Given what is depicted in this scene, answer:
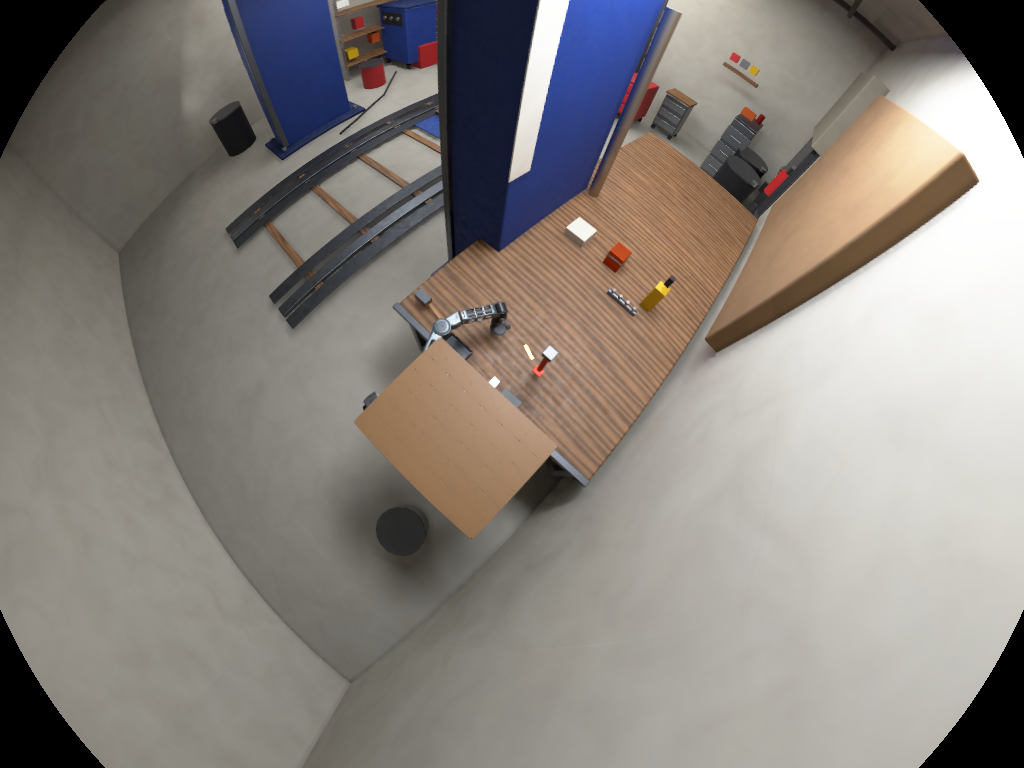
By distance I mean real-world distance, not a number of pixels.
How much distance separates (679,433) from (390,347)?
2.514m

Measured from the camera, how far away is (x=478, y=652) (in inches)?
49.01

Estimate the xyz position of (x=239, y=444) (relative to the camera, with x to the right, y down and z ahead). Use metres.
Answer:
(-2.714, 0.602, 2.554)

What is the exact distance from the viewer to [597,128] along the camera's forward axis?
180.9 centimetres

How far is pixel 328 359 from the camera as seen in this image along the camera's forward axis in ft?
9.453

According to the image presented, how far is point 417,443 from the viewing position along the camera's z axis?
56.87 inches

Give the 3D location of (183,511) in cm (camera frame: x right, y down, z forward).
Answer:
(-327.5, 127.1, 203.9)

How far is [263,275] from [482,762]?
14.456 feet

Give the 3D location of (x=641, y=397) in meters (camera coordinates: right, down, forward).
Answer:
(0.876, 0.091, 2.167)

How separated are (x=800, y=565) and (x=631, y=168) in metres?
3.529

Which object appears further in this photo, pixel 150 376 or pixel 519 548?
pixel 150 376

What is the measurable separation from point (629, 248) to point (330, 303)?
2865mm

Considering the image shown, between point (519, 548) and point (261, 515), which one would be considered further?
point (261, 515)

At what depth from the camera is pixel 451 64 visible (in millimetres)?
1122

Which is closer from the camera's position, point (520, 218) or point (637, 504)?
point (637, 504)

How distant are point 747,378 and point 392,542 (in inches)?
98.81

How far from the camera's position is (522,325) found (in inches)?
86.35

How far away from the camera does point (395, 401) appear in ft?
4.852

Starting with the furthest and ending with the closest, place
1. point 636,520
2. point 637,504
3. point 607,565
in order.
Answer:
point 637,504, point 636,520, point 607,565

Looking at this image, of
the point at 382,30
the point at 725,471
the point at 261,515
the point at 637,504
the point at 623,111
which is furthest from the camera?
the point at 382,30

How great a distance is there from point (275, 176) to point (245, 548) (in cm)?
483.4

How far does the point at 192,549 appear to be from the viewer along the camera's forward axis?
1.822 metres

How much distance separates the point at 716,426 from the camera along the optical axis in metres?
1.218
